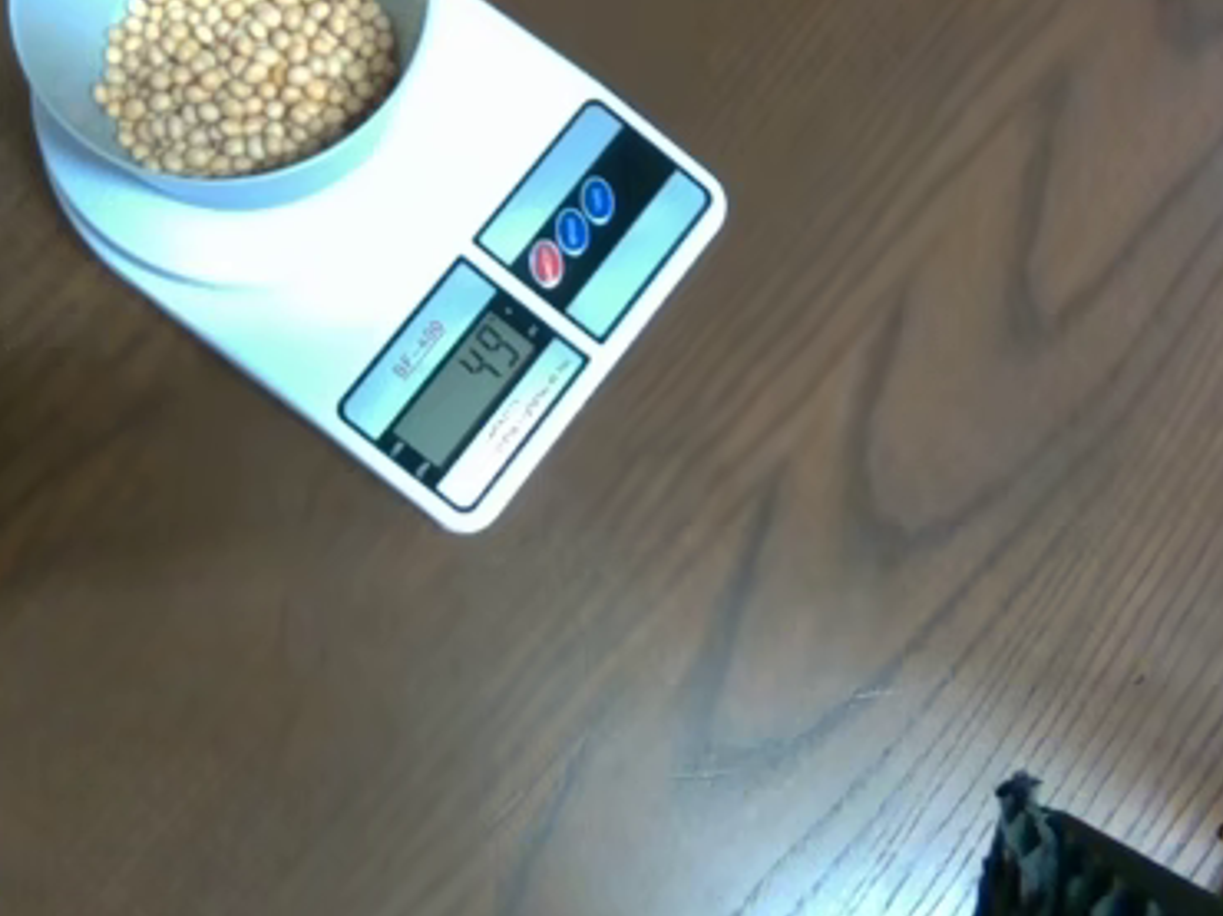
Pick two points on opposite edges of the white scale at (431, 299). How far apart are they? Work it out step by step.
True size ≈ 15.2 cm
Edge pixels: (231, 358), (499, 13)
Size in pixels = √((499 - 231)² + (358 - 13)²) = 437 px
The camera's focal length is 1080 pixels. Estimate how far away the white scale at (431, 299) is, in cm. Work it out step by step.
Depth = focal length × true size / size in pixels = 1080 × 15.2 / 437 = 37.6 cm
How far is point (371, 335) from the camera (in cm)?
35.1
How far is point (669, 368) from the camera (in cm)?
37.7
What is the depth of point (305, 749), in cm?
35.0
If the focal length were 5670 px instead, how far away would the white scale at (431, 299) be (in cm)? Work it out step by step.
Depth = focal length × true size / size in pixels = 5670 × 15.2 / 437 = 197.2 cm
